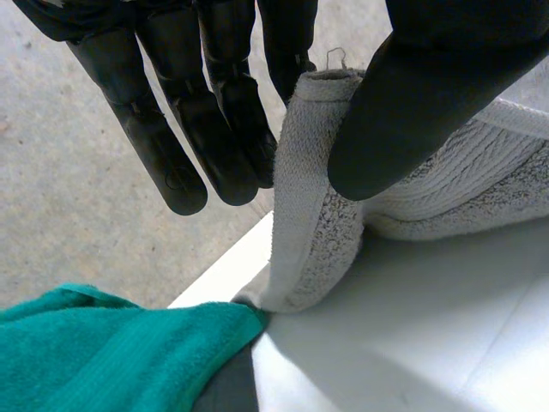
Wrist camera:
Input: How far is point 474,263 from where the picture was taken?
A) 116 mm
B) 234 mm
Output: B
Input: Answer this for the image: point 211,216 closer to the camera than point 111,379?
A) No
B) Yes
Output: A
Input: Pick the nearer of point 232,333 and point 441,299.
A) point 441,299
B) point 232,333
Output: A
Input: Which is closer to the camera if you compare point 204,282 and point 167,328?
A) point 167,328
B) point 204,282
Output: A
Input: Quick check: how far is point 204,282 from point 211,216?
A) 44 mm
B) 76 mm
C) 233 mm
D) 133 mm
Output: D
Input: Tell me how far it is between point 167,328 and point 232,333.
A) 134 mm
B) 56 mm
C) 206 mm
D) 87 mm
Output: B
